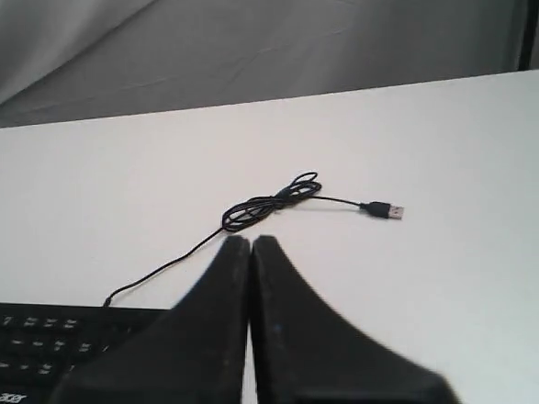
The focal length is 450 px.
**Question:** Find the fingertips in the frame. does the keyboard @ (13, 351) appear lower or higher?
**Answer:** The keyboard @ (13, 351) is lower in the frame.

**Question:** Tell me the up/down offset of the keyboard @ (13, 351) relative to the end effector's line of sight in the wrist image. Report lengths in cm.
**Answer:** That's 19.3 centimeters down, gripper frame.

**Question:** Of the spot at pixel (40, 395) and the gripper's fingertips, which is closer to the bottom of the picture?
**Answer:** The spot at pixel (40, 395) is nearer the bottom of the picture than the gripper's fingertips.

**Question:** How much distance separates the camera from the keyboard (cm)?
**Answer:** 36.5 centimeters or so.

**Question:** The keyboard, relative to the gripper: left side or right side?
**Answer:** Easy: left.

